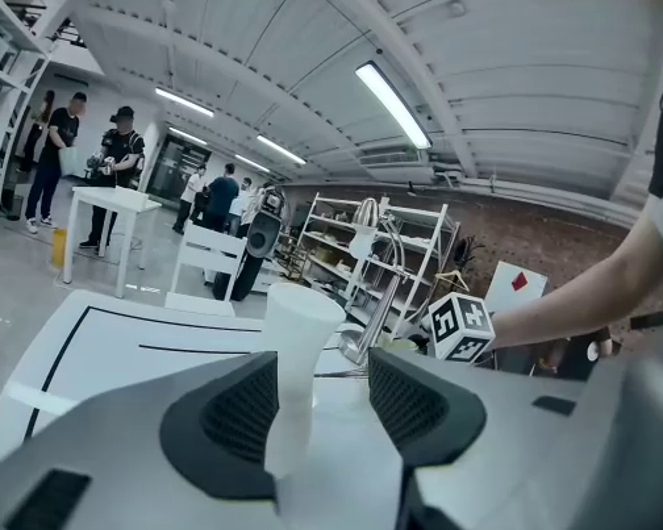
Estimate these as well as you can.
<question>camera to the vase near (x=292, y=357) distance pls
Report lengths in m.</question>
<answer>0.14</answer>
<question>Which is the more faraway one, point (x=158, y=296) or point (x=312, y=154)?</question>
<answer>point (x=312, y=154)</answer>
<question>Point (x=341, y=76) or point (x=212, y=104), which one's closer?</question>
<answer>point (x=341, y=76)</answer>
